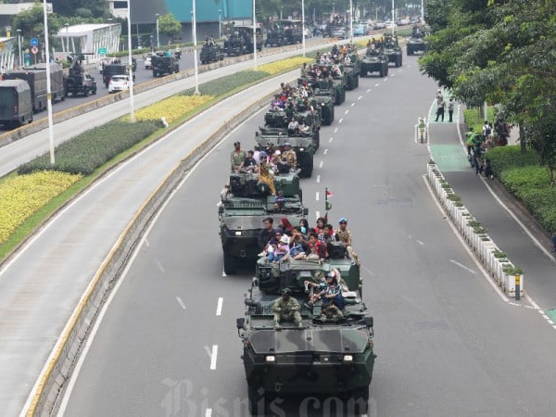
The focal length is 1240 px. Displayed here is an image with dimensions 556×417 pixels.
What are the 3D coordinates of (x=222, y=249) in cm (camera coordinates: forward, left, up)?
(3886, 173, -129)

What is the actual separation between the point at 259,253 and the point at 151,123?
36.2 m

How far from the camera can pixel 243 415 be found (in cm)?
2464

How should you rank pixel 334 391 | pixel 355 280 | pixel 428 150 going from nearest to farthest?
pixel 334 391
pixel 355 280
pixel 428 150

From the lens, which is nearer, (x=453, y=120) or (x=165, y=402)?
(x=165, y=402)

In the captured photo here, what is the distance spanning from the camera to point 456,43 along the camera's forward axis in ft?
177

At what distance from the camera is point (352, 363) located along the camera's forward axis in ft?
78.1

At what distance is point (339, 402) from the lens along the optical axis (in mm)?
24994

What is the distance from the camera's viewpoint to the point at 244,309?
3353cm

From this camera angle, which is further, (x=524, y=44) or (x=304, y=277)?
(x=524, y=44)

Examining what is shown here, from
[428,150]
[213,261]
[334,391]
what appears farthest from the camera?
[428,150]

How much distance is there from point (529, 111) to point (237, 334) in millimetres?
16203

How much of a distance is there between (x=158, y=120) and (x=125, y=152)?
10513mm

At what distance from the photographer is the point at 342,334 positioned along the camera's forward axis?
24.4m

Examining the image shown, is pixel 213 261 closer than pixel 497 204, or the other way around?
pixel 213 261

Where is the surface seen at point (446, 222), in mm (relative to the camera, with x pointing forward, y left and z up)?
(46329, -6278, -536)

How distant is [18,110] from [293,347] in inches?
2150

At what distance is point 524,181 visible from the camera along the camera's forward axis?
4976 centimetres

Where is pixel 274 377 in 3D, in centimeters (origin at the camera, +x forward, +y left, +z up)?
(2403, 6, -328)

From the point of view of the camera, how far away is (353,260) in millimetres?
31797

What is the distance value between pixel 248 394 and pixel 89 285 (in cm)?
1118

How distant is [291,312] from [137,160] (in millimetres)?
36489

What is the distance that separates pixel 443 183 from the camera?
173 feet
